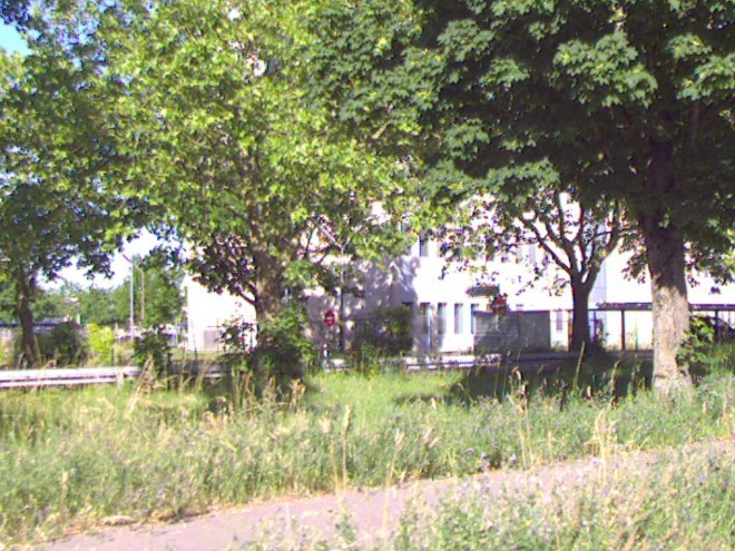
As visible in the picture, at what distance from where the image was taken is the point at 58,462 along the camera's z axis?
7.22 metres

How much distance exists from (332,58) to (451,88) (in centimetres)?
281

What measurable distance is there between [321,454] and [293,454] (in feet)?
2.11

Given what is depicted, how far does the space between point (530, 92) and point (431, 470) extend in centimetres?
551

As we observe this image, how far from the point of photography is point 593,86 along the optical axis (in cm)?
1184

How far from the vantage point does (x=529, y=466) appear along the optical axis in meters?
10.1

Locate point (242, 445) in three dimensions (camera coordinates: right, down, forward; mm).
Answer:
(-972, 1271, 8537)

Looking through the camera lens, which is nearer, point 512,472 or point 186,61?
point 512,472

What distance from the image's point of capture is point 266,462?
8.65 m

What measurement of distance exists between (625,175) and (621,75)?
3016 mm

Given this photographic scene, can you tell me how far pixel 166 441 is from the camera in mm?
8397

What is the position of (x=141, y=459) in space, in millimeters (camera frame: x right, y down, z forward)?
(-1775, 1393, 8630)

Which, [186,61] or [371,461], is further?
[186,61]

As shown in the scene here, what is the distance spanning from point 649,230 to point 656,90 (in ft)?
6.86

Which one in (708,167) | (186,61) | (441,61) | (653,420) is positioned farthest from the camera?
(186,61)

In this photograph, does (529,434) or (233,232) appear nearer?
(529,434)

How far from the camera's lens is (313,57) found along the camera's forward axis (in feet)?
46.4

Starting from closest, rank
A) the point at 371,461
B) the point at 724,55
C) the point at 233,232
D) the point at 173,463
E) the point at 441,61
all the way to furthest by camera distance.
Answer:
the point at 173,463 → the point at 371,461 → the point at 724,55 → the point at 441,61 → the point at 233,232

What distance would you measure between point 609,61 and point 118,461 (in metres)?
6.58

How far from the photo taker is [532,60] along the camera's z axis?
12.1 meters

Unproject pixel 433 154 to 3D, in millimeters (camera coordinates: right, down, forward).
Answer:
(857, -1531, 14560)

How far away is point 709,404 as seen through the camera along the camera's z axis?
1347cm

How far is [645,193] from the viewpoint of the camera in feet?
47.9
